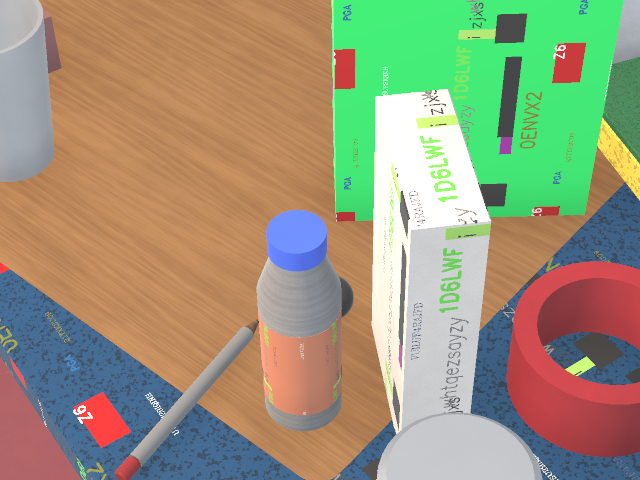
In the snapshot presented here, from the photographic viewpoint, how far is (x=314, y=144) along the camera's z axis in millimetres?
907

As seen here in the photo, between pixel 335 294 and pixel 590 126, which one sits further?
pixel 590 126

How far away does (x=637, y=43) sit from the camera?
928mm

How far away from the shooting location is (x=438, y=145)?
638 millimetres

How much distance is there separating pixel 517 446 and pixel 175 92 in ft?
1.449

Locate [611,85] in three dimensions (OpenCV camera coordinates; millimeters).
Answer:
(196, -104, 894)

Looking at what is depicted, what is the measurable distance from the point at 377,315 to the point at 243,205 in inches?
5.92

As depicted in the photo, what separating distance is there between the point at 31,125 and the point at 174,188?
0.101m

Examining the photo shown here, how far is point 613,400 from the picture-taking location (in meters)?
0.695

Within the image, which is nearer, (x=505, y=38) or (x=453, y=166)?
(x=453, y=166)

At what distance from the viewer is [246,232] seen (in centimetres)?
85.0

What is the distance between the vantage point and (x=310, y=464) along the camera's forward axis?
0.728 meters

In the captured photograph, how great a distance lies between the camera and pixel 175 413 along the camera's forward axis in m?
0.742

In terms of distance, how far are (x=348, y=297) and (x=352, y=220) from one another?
8.4 centimetres

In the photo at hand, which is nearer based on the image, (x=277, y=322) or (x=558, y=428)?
(x=277, y=322)

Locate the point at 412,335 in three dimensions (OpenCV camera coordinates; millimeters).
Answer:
(46, 47, 656)

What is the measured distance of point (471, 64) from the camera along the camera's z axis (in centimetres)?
76.4
